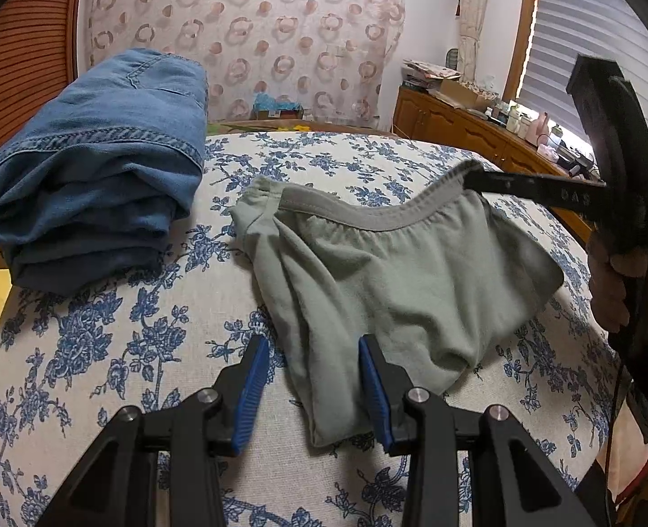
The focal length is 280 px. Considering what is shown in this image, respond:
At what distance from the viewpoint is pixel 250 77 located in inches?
61.05

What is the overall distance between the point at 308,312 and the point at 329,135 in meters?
0.313

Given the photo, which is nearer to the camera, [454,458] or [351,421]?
[454,458]

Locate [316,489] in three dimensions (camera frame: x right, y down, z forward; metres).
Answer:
(-0.002, 0.091, 0.084)

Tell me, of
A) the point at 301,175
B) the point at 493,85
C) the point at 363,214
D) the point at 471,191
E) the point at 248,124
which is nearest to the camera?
the point at 363,214

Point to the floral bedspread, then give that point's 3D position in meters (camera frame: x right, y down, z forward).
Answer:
(93, 361), at (-0.121, 0.050, 0.100)

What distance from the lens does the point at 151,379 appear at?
0.104 metres

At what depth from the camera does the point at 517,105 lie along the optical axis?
1.328m

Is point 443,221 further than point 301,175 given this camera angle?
No

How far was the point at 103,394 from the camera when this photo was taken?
9.0 centimetres

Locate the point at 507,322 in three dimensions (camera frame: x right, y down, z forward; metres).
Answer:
(0.112, 0.034, 0.138)

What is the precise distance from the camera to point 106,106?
0.123 m

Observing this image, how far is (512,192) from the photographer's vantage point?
6.17 inches

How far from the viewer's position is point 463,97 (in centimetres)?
139.4

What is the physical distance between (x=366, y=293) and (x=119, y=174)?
0.146 metres

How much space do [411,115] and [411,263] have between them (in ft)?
7.106

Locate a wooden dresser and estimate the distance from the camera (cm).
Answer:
(461,127), 143.2 cm

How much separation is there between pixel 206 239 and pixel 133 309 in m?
0.070

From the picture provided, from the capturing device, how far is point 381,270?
0.456ft
